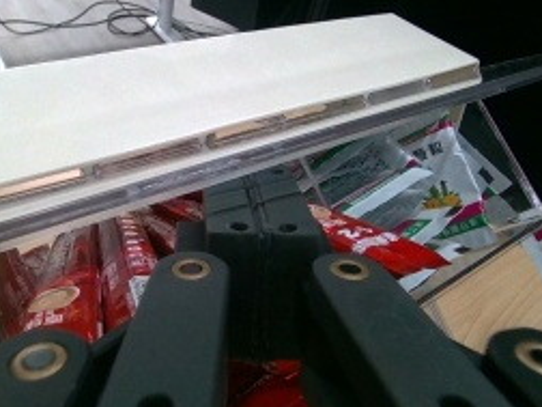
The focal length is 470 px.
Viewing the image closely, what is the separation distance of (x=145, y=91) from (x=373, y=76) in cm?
11.1

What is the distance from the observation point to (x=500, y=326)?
0.479 m

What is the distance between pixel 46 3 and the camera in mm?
2062

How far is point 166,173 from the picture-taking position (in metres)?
0.155

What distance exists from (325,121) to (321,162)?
0.065 feet

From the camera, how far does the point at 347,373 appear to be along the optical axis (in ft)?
0.216

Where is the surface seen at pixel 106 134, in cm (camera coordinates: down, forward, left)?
(-2.3, 15.3, 5.6)

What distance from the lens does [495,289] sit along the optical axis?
0.513 m

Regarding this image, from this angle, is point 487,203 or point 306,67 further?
point 487,203

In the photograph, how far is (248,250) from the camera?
0.091 metres

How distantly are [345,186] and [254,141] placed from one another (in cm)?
6.5

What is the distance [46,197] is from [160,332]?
0.303 ft

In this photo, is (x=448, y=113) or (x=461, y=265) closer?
(x=461, y=265)

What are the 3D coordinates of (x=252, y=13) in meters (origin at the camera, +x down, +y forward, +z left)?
(-0.700, 1.729, 0.071)

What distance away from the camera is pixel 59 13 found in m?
2.024

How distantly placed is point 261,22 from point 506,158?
1.624 m

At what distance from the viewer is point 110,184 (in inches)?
5.70

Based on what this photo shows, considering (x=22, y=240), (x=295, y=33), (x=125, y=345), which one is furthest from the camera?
(x=295, y=33)

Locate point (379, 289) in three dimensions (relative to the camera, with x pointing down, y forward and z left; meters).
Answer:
(0.014, 0.076, -0.017)

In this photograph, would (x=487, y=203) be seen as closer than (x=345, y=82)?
No

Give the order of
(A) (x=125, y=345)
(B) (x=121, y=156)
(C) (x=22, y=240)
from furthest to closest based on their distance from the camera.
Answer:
1. (B) (x=121, y=156)
2. (C) (x=22, y=240)
3. (A) (x=125, y=345)

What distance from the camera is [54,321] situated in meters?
0.114

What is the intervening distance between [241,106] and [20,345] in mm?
141
